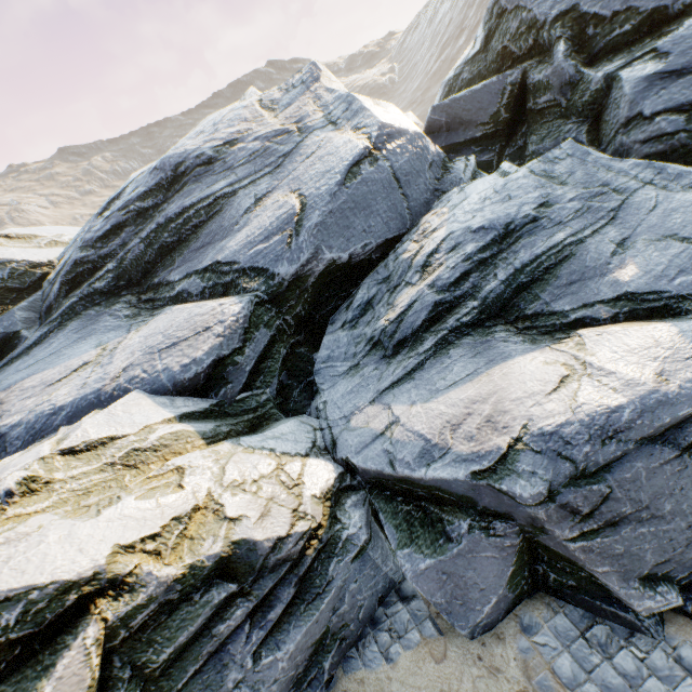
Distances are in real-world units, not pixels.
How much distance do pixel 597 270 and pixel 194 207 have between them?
30.6 ft

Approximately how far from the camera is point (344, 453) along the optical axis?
4906mm

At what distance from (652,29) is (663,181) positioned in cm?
514

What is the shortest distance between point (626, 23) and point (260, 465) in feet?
37.4

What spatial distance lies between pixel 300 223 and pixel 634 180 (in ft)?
17.9

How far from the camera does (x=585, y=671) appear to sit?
3469 mm

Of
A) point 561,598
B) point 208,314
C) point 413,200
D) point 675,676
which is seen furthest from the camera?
point 413,200

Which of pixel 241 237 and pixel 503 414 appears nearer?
pixel 503 414

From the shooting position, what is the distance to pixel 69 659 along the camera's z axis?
283 cm

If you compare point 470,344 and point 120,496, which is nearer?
point 120,496

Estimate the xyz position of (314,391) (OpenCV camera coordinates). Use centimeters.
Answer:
(-68, 99, 742)

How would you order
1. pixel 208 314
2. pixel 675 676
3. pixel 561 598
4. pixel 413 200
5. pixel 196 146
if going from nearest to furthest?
1. pixel 675 676
2. pixel 561 598
3. pixel 208 314
4. pixel 413 200
5. pixel 196 146

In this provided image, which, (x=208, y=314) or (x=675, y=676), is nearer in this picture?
(x=675, y=676)

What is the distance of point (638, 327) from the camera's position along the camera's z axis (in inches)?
150

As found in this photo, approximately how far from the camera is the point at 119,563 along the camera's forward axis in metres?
3.26

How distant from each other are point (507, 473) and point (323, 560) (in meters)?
2.51

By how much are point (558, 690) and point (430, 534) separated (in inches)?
70.0

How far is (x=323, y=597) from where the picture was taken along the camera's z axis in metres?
4.14

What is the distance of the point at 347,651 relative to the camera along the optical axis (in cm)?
429

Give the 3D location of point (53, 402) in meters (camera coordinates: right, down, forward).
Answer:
(-5.18, 1.01, 6.13)

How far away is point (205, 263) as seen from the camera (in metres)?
7.99

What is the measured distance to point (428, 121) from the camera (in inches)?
436

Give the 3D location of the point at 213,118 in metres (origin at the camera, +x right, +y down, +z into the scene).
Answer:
(-4.71, -8.10, 12.31)
